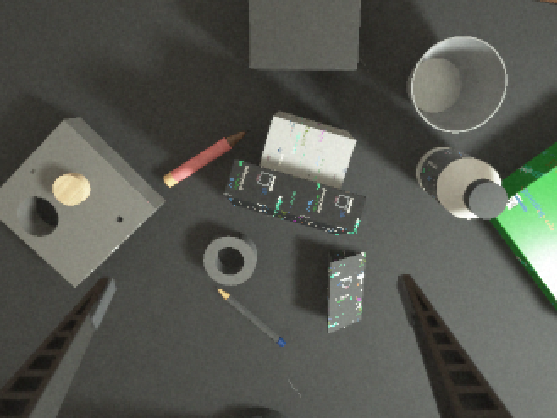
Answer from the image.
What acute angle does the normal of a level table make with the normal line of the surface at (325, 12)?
0 degrees
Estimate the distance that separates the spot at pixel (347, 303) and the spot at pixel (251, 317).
110 millimetres
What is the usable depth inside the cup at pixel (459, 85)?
70 millimetres
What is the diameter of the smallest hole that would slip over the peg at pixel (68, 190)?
31 millimetres
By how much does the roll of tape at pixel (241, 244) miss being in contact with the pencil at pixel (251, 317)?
14 millimetres
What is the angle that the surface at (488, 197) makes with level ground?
0 degrees
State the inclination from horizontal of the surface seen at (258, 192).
20 degrees
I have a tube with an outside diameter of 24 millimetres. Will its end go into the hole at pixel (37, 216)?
Yes
